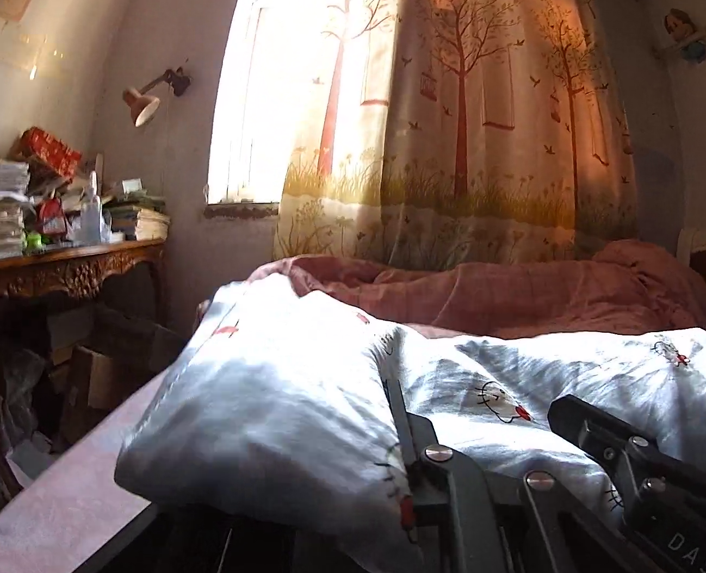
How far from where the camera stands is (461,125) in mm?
1087

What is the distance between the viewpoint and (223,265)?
1.14 m

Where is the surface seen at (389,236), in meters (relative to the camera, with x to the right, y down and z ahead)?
(0.119, -0.165, 1.079)

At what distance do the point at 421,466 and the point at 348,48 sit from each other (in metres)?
1.23

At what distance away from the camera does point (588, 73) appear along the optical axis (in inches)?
38.93

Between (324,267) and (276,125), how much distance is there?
62.4cm

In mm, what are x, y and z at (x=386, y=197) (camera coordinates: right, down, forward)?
(108, -289, 1055)

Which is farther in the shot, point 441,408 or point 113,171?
point 113,171

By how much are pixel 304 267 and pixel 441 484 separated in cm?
76.7

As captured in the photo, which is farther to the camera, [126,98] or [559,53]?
[559,53]

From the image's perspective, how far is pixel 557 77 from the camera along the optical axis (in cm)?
92.9

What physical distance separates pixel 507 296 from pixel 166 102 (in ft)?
4.56

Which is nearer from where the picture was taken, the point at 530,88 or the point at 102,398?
the point at 102,398

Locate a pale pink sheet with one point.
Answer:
(62,510)

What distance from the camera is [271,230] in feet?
3.72

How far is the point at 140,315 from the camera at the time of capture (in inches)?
42.60

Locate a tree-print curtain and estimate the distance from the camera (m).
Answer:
(470, 129), 1.062 m

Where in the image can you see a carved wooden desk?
(51, 265)

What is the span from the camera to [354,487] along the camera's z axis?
59 mm

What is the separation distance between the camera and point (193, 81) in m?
1.03
